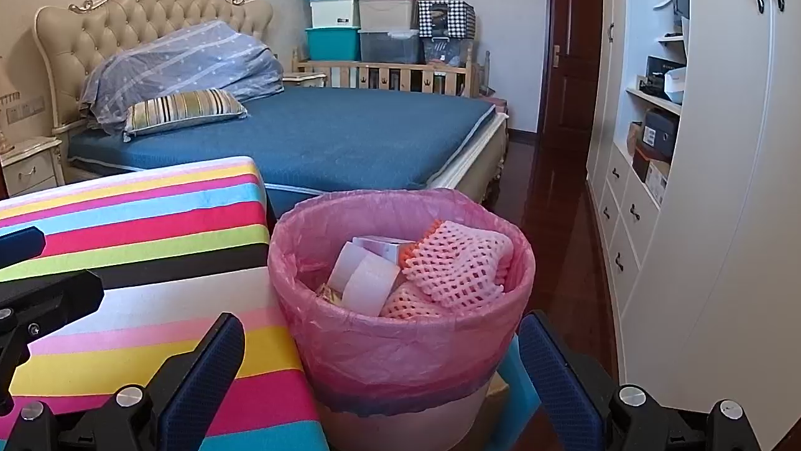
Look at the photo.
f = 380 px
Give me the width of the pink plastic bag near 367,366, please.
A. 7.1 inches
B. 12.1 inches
A
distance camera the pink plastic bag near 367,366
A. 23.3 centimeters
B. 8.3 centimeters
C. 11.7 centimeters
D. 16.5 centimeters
A
